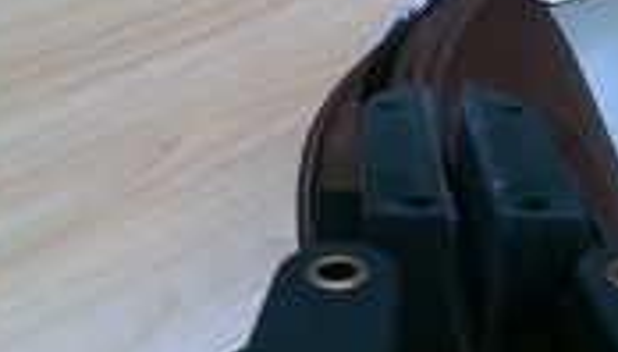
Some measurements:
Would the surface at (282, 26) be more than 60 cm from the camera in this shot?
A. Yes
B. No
B. No
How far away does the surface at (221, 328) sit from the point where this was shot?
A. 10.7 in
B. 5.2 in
A. 10.7 in
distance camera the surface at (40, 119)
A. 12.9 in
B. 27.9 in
A. 12.9 in
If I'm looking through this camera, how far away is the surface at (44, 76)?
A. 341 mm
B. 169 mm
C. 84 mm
A. 341 mm
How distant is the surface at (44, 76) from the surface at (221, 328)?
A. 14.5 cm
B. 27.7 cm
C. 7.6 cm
A. 14.5 cm
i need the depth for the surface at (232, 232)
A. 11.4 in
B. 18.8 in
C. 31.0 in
A. 11.4 in
